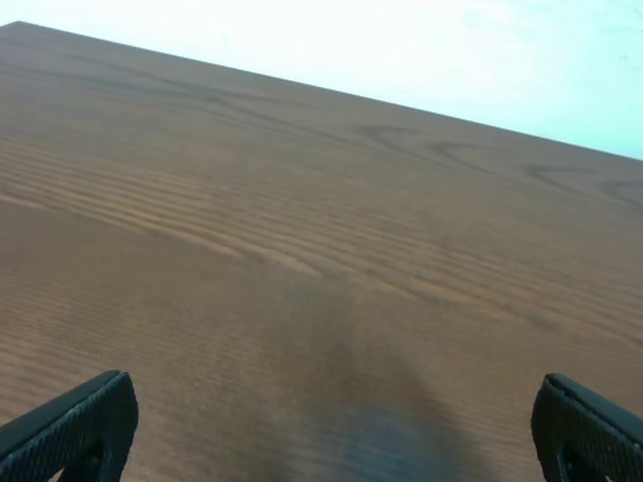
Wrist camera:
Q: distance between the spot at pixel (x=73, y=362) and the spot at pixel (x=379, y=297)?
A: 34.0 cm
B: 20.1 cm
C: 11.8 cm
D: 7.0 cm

B

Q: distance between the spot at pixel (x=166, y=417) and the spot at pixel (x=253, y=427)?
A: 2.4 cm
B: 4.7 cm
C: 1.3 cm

B

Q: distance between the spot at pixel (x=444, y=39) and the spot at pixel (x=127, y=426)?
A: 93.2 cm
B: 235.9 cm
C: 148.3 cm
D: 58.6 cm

D

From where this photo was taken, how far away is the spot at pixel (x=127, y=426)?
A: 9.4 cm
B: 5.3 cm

A

